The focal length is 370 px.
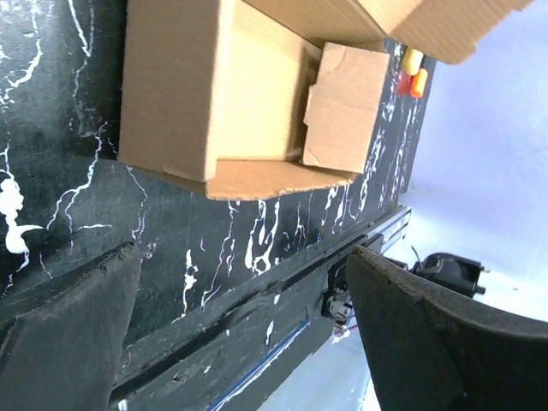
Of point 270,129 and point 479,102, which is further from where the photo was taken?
point 479,102

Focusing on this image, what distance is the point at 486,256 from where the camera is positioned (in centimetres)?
71.3

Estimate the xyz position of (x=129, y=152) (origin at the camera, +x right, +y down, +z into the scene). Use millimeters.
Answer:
(-60, -22, 151)

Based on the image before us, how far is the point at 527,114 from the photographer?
641 millimetres

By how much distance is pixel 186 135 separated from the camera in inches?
5.16

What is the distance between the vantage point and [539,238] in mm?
665

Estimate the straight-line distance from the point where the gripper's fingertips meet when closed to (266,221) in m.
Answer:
0.139

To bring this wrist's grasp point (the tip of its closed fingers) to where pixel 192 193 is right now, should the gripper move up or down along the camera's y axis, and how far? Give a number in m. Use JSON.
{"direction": "up", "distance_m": 0.026}

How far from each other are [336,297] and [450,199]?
398 millimetres

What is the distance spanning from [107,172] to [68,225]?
0.090ft

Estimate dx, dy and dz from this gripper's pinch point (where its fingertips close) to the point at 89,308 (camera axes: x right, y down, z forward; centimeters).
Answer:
(-3.8, 1.0, -5.0)

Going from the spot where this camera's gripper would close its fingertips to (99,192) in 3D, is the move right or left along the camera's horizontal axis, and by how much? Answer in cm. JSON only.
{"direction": "left", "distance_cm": 6.2}

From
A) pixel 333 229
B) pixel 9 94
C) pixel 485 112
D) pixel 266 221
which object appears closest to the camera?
pixel 9 94

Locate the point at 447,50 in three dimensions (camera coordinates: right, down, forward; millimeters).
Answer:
(111, -100, 245)

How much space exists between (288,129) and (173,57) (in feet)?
0.503

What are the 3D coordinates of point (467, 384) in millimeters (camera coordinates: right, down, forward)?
(36, 33, 70)

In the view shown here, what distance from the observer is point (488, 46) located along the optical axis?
65.1 cm

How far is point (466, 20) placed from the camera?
0.752 feet

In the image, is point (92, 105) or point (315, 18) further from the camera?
point (315, 18)

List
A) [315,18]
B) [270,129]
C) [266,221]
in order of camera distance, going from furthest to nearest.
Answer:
[266,221] → [270,129] → [315,18]

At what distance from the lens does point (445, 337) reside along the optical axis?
0.078 meters

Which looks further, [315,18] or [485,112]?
[485,112]

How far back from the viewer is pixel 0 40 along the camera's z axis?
0.363 feet

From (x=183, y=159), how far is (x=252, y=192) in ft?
0.138

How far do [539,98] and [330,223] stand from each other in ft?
1.545

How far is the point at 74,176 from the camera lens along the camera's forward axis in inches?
5.62

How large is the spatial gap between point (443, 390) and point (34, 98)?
148mm
